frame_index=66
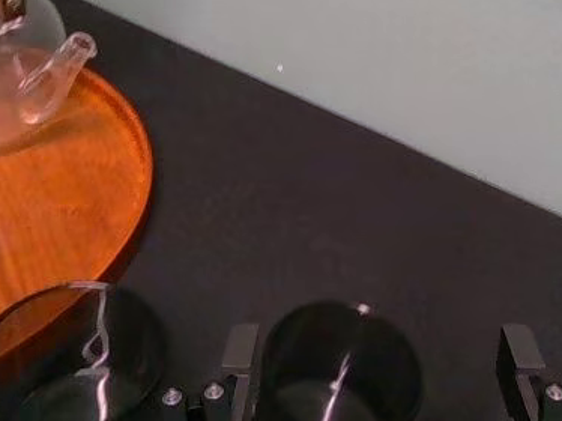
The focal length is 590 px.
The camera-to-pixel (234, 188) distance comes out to forty centimetres.
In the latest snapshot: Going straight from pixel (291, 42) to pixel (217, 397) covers thirty-nine centimetres.
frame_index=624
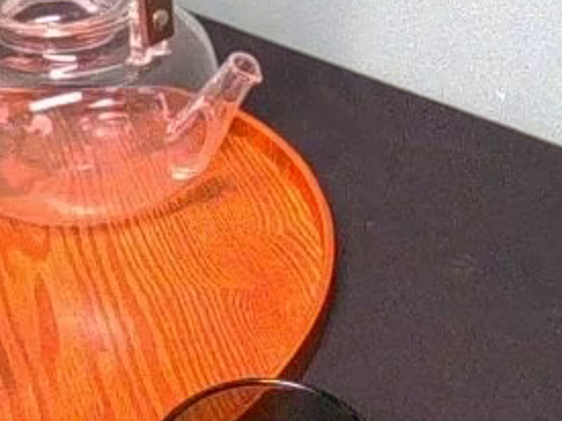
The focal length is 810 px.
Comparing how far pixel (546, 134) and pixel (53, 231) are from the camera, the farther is pixel (546, 134).
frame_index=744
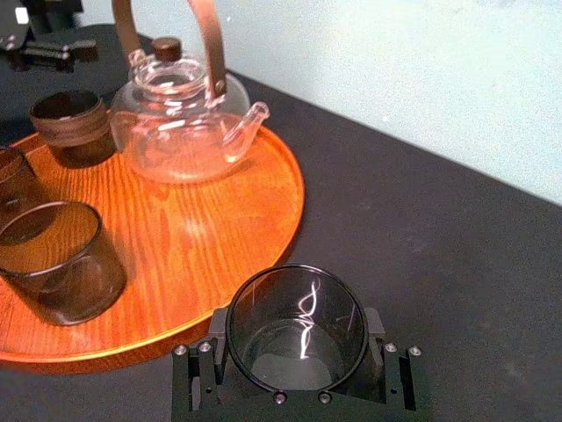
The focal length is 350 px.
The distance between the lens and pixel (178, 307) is twenty-five centimetres.
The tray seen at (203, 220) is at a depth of thirty-two centimetres.
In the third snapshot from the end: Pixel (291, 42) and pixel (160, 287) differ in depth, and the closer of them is pixel (160, 287).
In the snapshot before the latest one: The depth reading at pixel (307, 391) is twenty-three centimetres.
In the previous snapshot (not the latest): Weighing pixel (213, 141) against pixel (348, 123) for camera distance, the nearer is pixel (213, 141).
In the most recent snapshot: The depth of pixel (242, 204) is thirty-three centimetres.
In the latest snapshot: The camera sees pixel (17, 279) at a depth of twenty centimetres.
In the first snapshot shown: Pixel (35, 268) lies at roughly thirty-three centimetres from the camera.
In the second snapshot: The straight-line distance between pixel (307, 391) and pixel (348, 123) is twenty-eight centimetres.
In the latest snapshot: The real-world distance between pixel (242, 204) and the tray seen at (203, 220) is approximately four centimetres.
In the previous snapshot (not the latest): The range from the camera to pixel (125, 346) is thirty-two centimetres.
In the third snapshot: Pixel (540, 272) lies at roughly twenty-eight centimetres from the camera.
